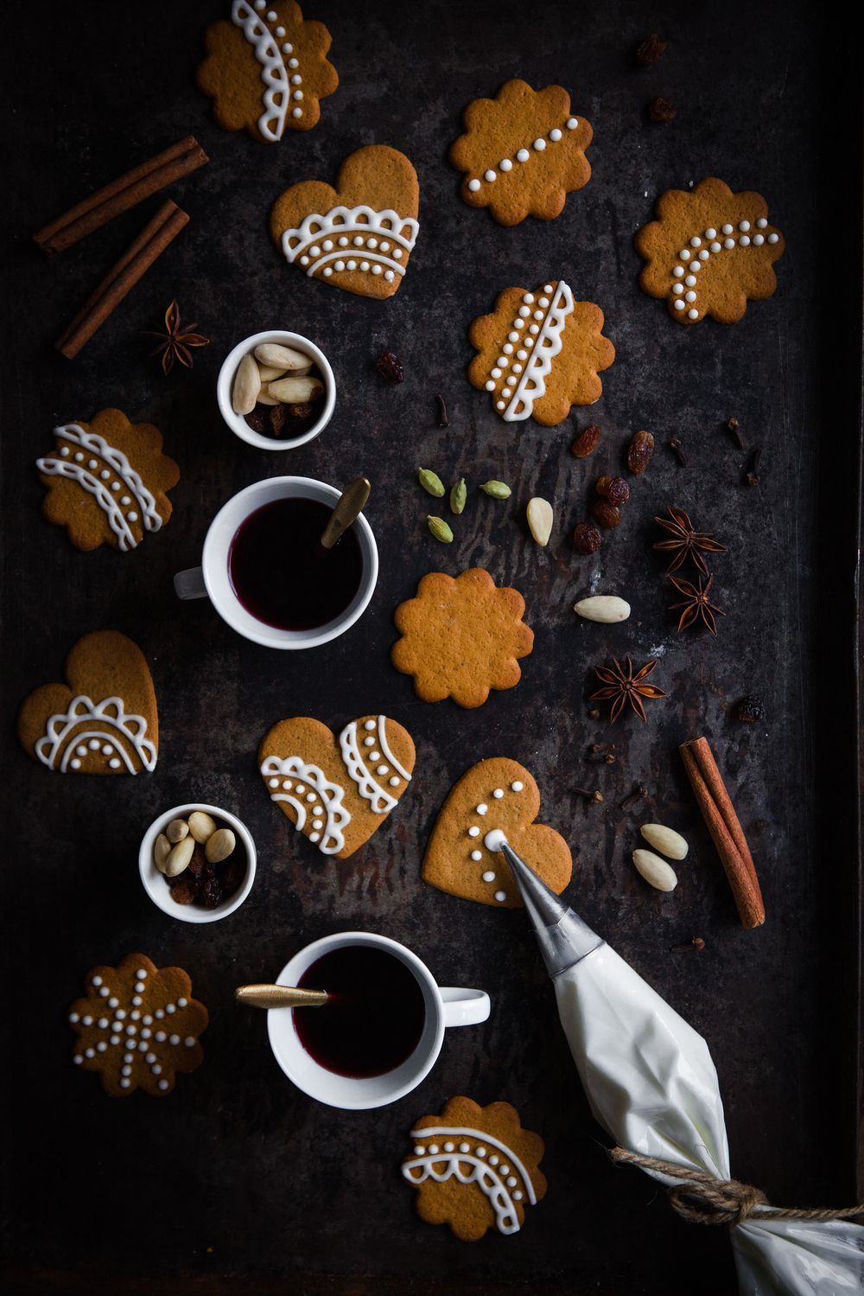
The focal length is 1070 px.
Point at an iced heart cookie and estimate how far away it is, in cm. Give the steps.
Position in the image: (337, 776)
Edges: (263, 779), (409, 775)
Apparent size = √((409 - 263)² + (779 - 775)²) = 146 px
Actual size ≈ 6.0 cm
Distance from the camera = focal length · actual size / apparent size = 1070 · 6.0 / 146 = 44.0 cm
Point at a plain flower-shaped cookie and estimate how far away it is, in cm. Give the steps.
Position in the image: (461, 638)
Edges: (397, 669), (524, 607)
Apparent size = √((524 - 397)² + (669 - 607)²) = 141 px
Actual size ≈ 5.8 cm
Distance from the camera = focal length · actual size / apparent size = 1070 · 5.8 / 141 = 44.0 cm
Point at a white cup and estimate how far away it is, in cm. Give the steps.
Position in the image: (391, 1080)
Edges: (275, 1054), (487, 997)
Apparent size = √((487 - 275)² + (1054 - 997)²) = 220 px
Actual size ≈ 8.6 cm
Distance from the camera = focal length · actual size / apparent size = 1070 · 8.6 / 220 = 41.8 cm
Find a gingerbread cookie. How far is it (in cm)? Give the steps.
Position in the image: (708, 252)
Edges: (645, 292), (767, 217)
Apparent size = √((767 - 645)² + (292 - 217)²) = 143 px
Actual size ≈ 5.9 cm
Distance from the camera = focal length · actual size / apparent size = 1070 · 5.9 / 143 = 44.1 cm
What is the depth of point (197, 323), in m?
0.436
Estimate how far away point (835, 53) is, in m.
0.438
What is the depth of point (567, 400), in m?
0.441
